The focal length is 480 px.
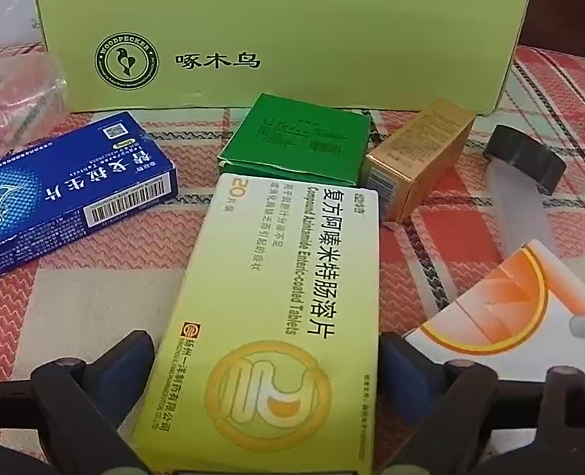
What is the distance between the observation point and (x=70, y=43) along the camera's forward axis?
0.223m

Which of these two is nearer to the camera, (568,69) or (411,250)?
(411,250)

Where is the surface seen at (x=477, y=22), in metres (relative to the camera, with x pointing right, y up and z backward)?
(0.107, 0.121, -0.237)

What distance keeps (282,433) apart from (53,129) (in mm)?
216

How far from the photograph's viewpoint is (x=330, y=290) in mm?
147

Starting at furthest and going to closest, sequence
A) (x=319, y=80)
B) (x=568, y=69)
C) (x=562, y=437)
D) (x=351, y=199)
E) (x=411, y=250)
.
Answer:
(x=568, y=69)
(x=319, y=80)
(x=411, y=250)
(x=351, y=199)
(x=562, y=437)

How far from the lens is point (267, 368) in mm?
130

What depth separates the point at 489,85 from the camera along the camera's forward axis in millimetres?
271

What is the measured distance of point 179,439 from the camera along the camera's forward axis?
11.4cm

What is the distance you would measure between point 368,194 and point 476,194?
0.287 feet

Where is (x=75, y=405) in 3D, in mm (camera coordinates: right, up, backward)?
(-39, -31, -77)

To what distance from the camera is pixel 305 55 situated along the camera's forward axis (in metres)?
0.248

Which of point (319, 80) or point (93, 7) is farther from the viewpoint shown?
point (319, 80)

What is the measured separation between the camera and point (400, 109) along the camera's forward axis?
0.919 ft

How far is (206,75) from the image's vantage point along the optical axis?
0.250 metres

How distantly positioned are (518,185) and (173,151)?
182 millimetres

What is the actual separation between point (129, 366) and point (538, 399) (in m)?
0.100

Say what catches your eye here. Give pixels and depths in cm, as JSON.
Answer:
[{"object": "blue box", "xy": [56, 201], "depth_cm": 17.9}, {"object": "dark green box", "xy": [303, 141], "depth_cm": 21.6}, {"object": "long yellow-green cardboard tablet box", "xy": [280, 323], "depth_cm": 13.9}, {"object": "gold box", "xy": [418, 166], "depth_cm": 19.7}]
